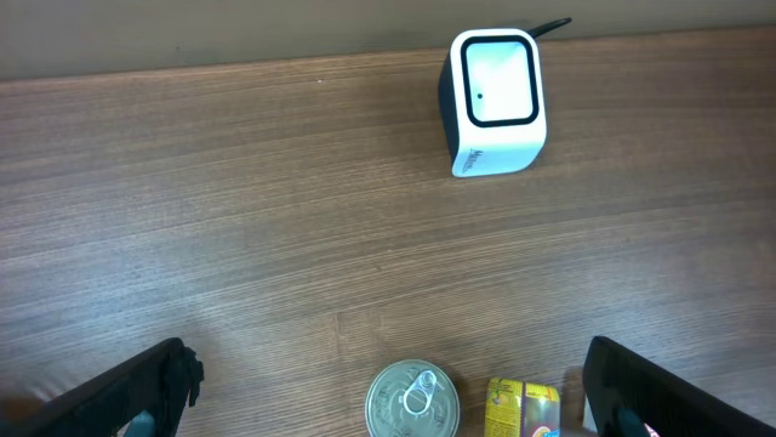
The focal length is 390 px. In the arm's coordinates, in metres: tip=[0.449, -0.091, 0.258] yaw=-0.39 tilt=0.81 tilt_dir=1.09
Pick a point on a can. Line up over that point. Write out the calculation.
Can: at (414, 407)
Spot straight below the gripper: (356, 359)
Offset right in the picture ~ 0.047 m
Offset up in the picture ~ -0.035 m
Picture right, in the arm's axes = (cos(yaw), sin(yaw)) = (cos(-0.39), sin(-0.39)) = (0.925, -0.380)
Picture up, in the arm's axes = (-sin(yaw), cos(yaw)) = (0.380, 0.925)
Move = offset right * picture right + offset up * picture up = 0.047 * (0.925, -0.380) + (-0.035) * (0.380, 0.925) = (0.030, -0.050) m
New position = tip + move = (0.449, -0.091) + (0.030, -0.050) = (0.479, -0.141) m
Length of the move = sqrt(0.030**2 + (-0.050)**2) = 0.058 m
Lined up already (within 0.02 m)? 0.058 >= 0.02, so no
